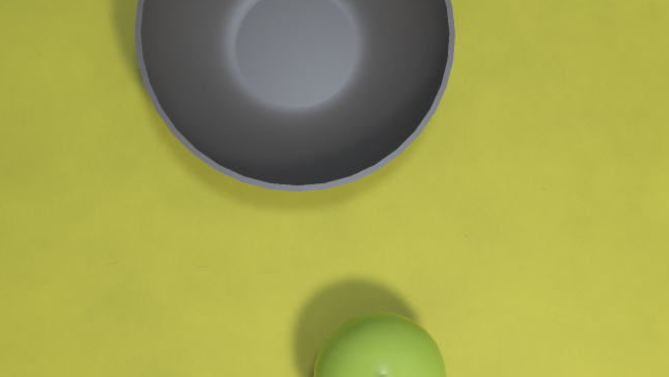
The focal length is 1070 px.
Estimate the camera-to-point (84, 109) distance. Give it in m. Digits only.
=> 0.577
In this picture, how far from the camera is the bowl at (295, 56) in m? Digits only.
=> 0.581
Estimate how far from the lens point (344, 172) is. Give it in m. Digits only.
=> 0.550
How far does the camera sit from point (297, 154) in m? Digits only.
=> 0.567
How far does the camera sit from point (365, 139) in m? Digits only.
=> 0.566
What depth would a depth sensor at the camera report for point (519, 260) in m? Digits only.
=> 0.580
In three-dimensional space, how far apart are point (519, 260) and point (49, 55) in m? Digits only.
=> 0.276
